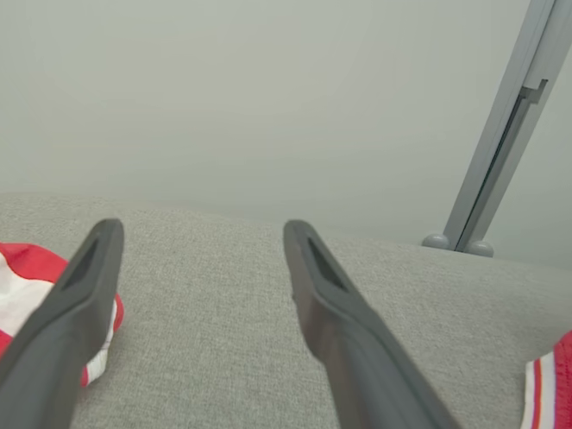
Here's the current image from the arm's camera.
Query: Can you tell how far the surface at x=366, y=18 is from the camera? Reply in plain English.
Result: Maybe 0.596 m.
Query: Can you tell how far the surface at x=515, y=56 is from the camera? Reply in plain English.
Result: Maybe 0.619 m.
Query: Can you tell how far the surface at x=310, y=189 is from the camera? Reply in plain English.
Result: Maybe 0.716 m.
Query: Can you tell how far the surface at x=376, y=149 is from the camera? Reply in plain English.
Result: Maybe 0.682 m.
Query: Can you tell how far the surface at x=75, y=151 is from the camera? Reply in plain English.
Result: Maybe 0.695 m.
